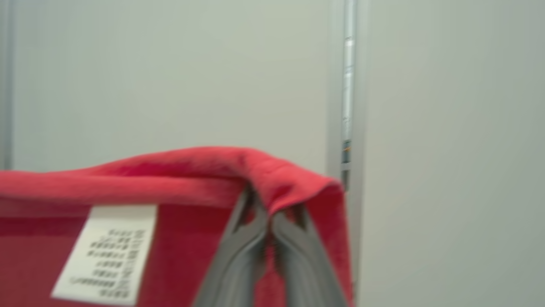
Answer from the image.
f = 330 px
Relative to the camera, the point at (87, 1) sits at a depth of 89 centimetres.
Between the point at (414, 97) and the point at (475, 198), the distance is 24 centimetres.
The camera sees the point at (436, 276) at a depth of 68 centimetres.
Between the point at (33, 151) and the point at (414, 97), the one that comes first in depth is the point at (414, 97).
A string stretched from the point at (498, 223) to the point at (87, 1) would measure 115 centimetres.
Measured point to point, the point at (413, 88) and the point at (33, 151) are 105 centimetres apart.
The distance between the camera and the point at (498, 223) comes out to 65 centimetres.
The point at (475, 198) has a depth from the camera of 67 centimetres.
